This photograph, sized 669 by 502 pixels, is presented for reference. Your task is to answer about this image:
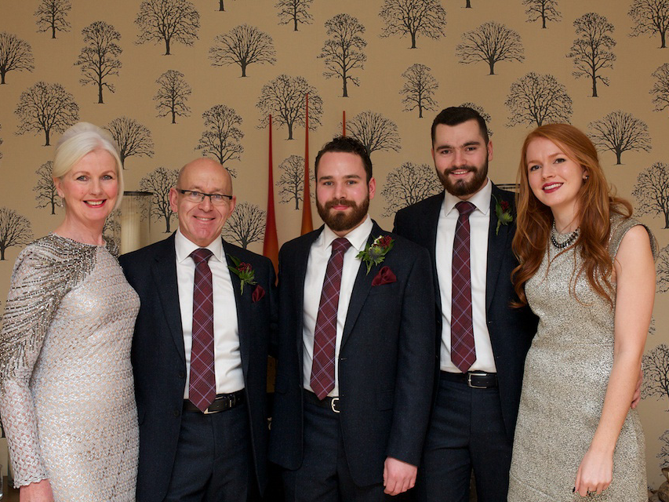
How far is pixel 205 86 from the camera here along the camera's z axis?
11.8ft

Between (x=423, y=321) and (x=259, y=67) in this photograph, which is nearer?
(x=423, y=321)

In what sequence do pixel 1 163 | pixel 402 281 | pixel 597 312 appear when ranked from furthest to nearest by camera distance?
pixel 1 163, pixel 402 281, pixel 597 312

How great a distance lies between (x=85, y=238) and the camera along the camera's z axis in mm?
2081

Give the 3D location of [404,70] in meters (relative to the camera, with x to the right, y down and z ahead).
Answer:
(0.41, -1.07, 3.65)

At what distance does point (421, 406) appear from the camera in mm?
2145

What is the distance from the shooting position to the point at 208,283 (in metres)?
2.26

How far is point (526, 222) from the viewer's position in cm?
217

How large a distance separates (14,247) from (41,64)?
1.08m

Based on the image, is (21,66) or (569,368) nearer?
(569,368)

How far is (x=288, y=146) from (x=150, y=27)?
3.49 feet

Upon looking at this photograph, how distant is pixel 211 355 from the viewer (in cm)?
217

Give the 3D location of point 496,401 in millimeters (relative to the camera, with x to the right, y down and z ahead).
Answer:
(581, 541, 2221)

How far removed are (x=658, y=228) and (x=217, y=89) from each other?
8.93 feet

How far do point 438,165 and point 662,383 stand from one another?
2161 millimetres

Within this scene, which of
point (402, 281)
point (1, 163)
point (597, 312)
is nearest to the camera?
point (597, 312)

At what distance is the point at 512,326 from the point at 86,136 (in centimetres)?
163

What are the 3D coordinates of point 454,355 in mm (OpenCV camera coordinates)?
(442, 386, 2269)

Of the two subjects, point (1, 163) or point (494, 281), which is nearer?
point (494, 281)

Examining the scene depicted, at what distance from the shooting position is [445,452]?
2268 mm

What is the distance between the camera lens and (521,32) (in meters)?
3.67

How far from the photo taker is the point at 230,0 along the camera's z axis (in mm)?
3619

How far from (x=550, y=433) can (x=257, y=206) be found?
86.5 inches
